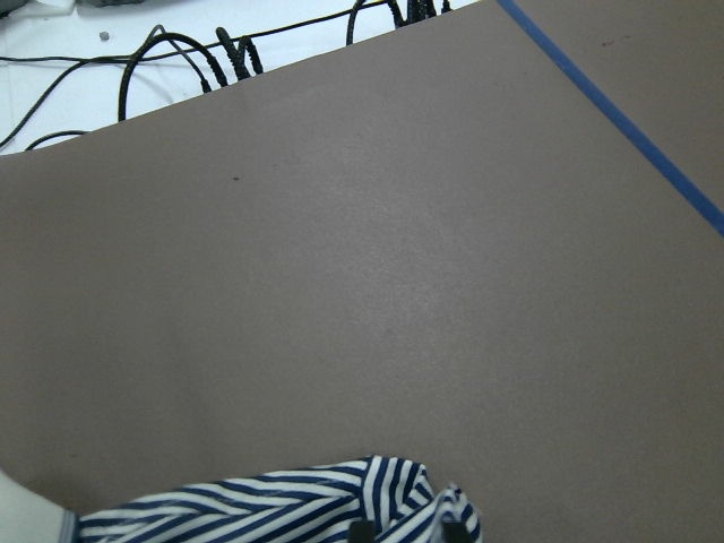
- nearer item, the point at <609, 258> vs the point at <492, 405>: point at <492, 405>
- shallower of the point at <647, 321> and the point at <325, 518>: point at <325, 518>
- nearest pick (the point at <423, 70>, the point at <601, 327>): point at <601, 327>
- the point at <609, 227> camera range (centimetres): 26.4
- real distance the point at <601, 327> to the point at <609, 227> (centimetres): 5.7
